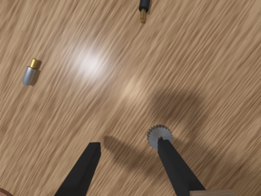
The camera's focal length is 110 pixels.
The gear is the target. How far do I shift sideways and vertically to align?
1) right: 36 millimetres, then up: 9 millimetres
2) left: 36 millimetres, then up: 9 millimetres
1) right: 36 millimetres, then up: 9 millimetres
what's the forward distance to the plug at (29, 72) from the fingertips along the gripper's axis
17 millimetres
Does the end effector have to travel left to line up with the plug at (29, 72)?
1) Yes
2) No
1) Yes
